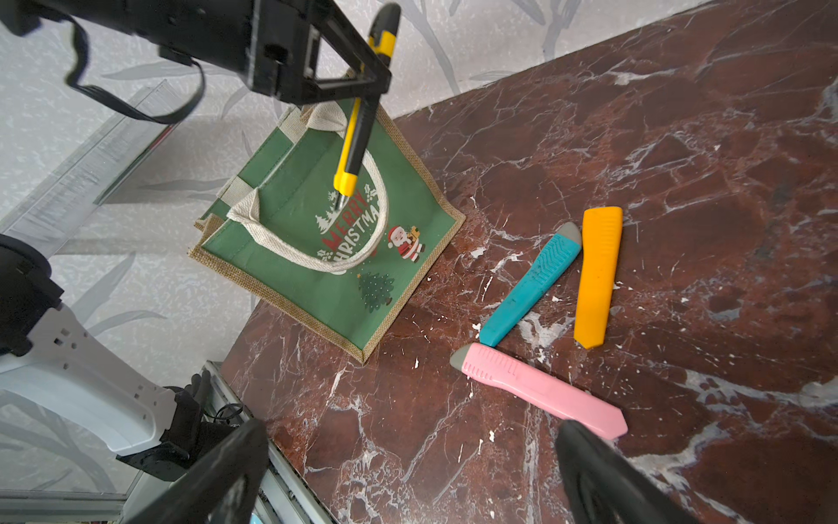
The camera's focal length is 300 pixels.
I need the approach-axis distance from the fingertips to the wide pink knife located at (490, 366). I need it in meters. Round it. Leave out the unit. 0.16
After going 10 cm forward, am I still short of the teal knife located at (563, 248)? Yes
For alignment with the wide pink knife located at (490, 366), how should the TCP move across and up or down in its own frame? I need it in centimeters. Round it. 8 to the right, 13 down
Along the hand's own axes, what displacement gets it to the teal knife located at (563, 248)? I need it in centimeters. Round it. 16 to the right, 4 down, 23 forward
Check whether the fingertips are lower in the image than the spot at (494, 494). No
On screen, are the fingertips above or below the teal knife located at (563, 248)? Below
